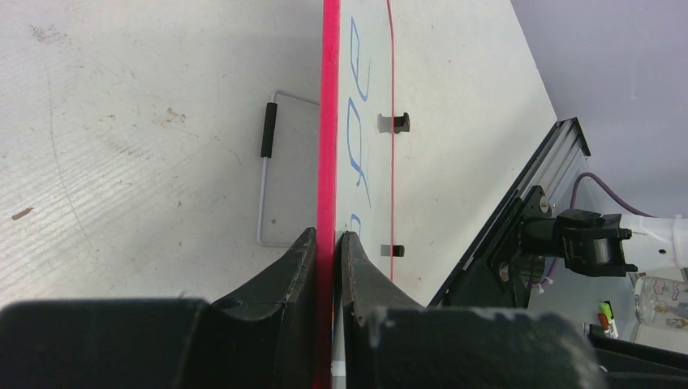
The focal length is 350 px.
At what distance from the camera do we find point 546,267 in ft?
2.057

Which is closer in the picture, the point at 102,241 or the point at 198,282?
the point at 102,241

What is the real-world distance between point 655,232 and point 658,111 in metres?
0.320

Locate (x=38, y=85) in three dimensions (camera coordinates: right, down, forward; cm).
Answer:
(-21.8, -8.1, 24.8)

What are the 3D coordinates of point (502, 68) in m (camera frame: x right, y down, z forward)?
(0.266, -0.216, 0.576)

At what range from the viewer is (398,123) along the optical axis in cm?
38.2

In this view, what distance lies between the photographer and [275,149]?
13.66 inches

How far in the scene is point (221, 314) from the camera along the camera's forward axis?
0.137 feet

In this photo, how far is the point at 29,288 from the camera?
24.1 centimetres

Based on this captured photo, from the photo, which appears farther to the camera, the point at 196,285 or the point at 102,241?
the point at 196,285

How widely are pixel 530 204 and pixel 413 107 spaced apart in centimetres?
28.7

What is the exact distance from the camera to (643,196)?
71.1 centimetres

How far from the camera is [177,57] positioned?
0.300 metres

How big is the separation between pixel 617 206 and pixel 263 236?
0.784 m

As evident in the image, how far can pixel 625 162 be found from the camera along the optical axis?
2.272 feet

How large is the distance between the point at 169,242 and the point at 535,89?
64.8cm

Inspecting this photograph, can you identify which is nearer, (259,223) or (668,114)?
(259,223)

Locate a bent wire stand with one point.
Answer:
(265, 174)
